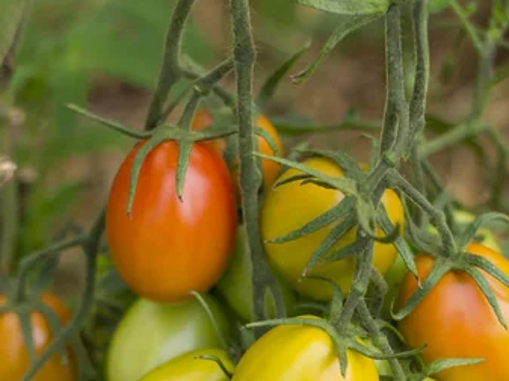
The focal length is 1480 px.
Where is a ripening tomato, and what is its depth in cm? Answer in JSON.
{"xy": [172, 224], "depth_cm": 55.4}
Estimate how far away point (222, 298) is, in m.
0.605
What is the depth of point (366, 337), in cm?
52.7
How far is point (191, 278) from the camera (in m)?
0.569
